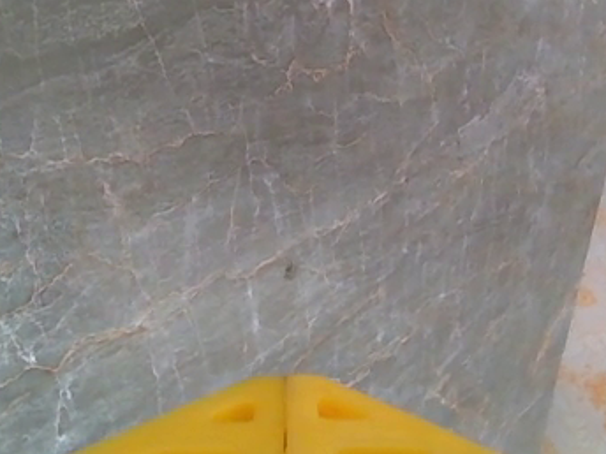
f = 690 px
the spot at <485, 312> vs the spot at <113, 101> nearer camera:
The spot at <113, 101>
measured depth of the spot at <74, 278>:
19.1 centimetres
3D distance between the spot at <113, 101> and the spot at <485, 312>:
29.9 centimetres
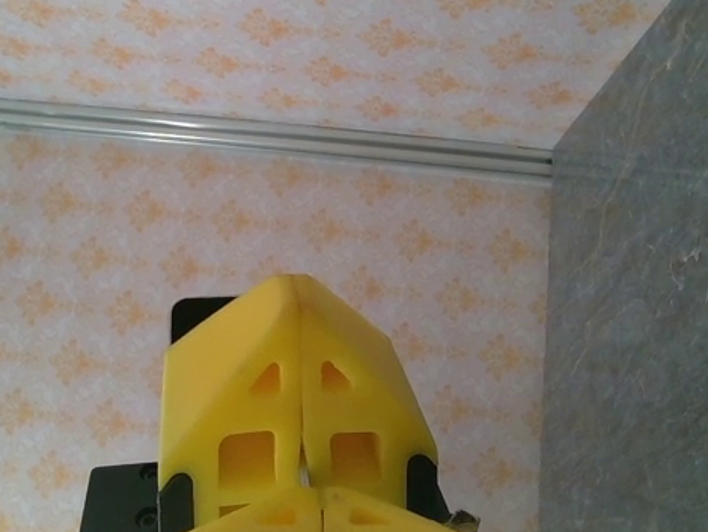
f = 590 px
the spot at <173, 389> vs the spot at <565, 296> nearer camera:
The spot at <173, 389>
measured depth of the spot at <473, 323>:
76.8 centimetres
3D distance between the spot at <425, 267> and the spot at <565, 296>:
20.0 centimetres
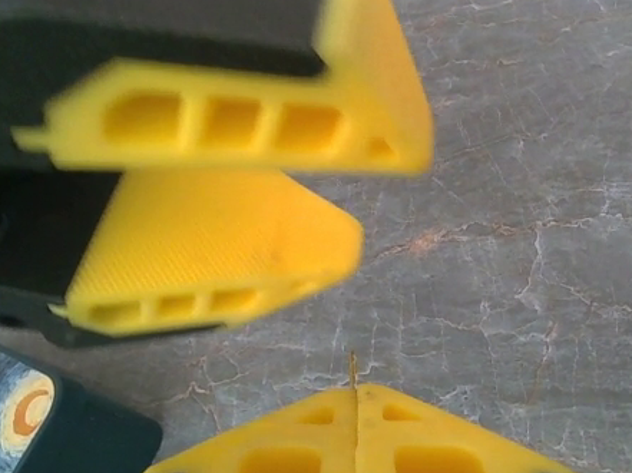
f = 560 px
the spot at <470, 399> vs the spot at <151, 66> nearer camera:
The spot at <151, 66>
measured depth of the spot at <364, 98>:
7.7 centimetres
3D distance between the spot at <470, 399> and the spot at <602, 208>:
11.7 centimetres
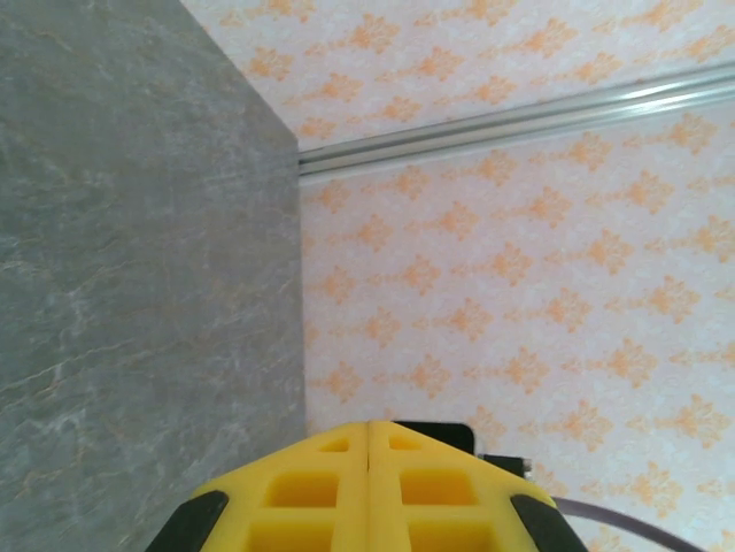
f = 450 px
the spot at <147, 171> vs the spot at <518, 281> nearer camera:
The spot at <147, 171>
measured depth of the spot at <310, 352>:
66.4 centimetres
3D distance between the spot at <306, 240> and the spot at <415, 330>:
22.1 centimetres
